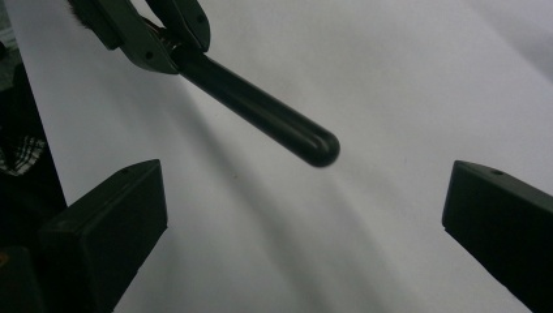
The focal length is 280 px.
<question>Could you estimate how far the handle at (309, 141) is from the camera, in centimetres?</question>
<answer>8.4 centimetres</answer>
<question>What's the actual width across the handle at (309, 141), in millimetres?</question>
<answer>11 millimetres</answer>
